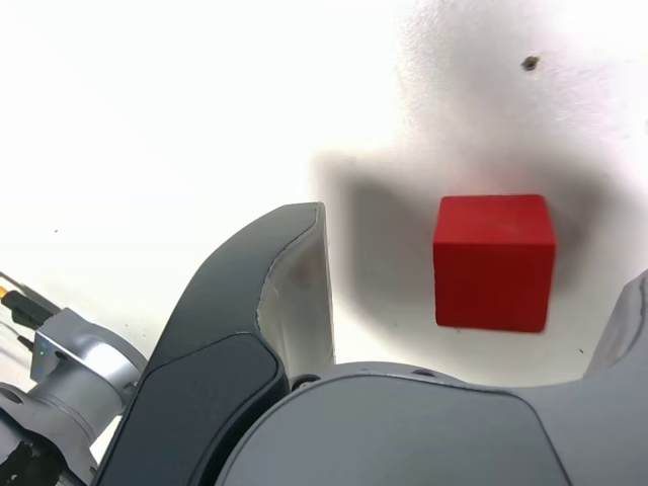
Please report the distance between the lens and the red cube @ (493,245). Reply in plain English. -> Close to 133 mm.
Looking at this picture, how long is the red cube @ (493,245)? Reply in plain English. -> About 55 mm, I think.
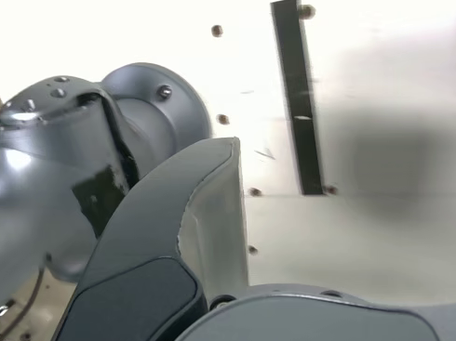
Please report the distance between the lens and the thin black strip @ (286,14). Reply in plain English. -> Close to 237 mm.
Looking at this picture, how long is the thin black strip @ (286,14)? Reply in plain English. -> About 148 mm, I think.
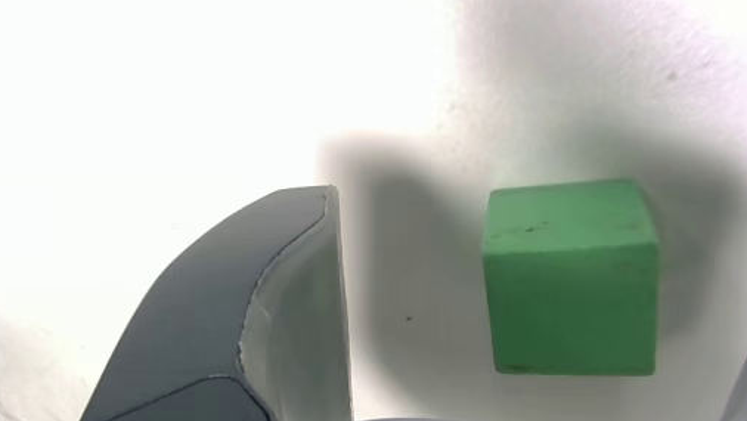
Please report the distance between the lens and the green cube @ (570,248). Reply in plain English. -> Close to 142 mm.
